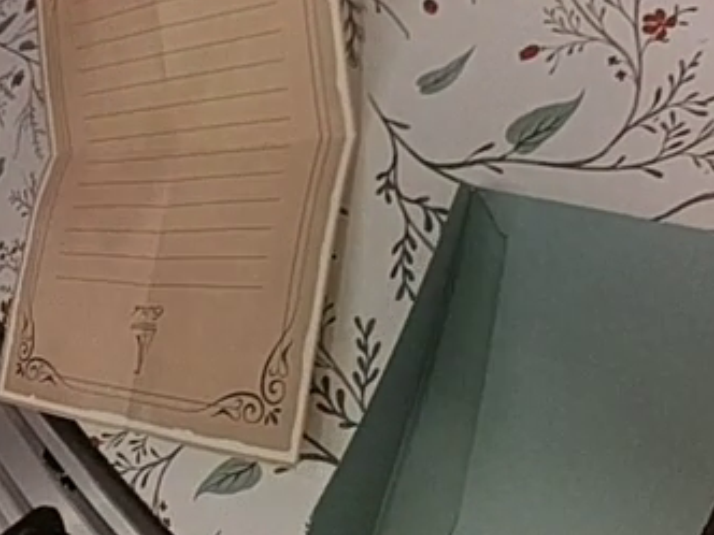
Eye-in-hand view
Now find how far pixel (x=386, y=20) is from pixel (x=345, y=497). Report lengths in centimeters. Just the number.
18.9
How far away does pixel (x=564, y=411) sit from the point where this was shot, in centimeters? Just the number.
22.7
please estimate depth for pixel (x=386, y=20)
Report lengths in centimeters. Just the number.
29.2
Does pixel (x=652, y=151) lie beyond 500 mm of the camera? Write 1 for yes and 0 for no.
0
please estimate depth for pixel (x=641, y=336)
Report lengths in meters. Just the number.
0.221
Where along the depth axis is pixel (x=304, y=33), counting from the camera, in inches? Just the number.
11.0
